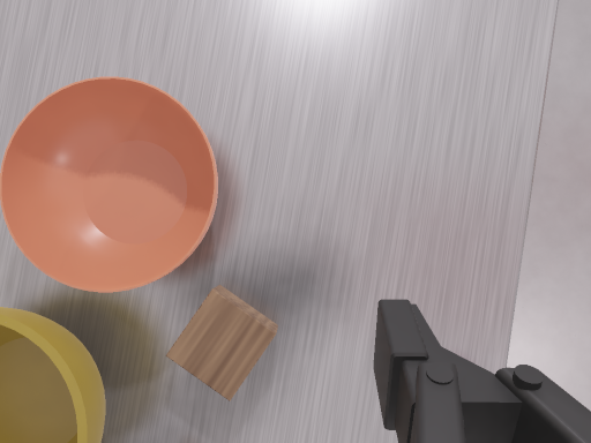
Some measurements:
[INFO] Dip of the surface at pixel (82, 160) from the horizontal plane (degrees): 35
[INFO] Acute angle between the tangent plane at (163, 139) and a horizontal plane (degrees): 36
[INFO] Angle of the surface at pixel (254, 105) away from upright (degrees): 90
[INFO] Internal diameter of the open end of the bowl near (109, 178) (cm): 11
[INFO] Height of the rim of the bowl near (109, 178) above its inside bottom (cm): 4
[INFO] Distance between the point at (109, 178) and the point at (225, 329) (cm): 12
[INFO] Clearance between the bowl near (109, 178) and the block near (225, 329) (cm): 2
